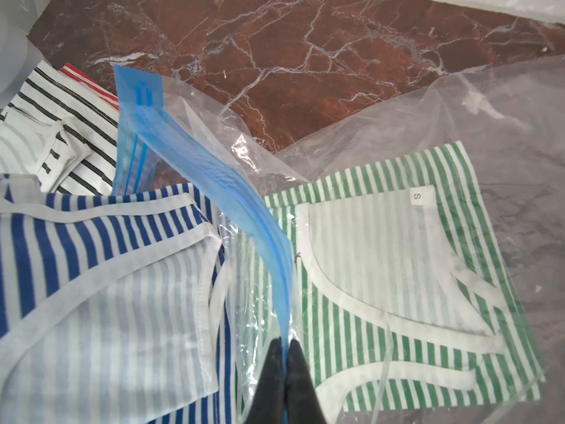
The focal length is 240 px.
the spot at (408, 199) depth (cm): 21.2
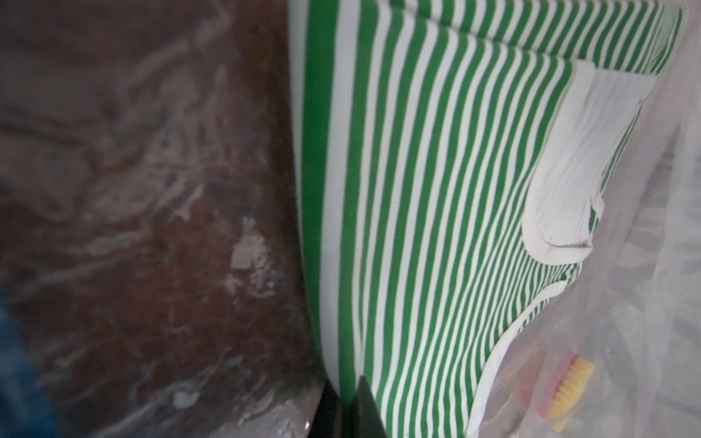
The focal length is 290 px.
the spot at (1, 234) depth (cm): 4.1
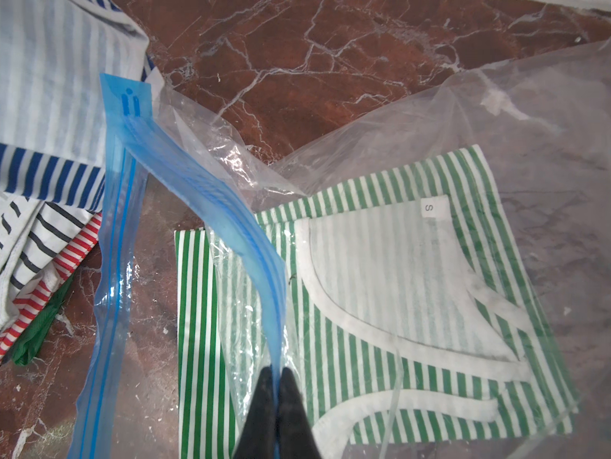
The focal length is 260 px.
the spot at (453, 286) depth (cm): 20.7
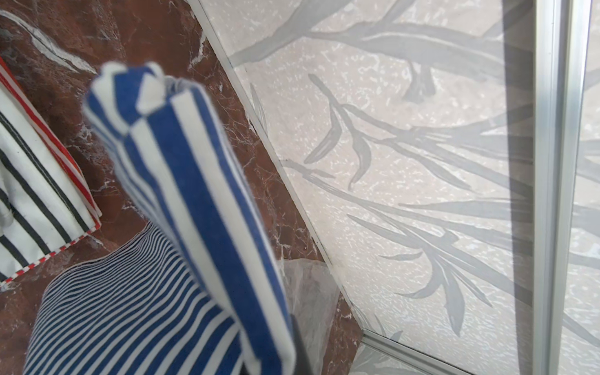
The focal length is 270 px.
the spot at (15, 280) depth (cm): 25.0
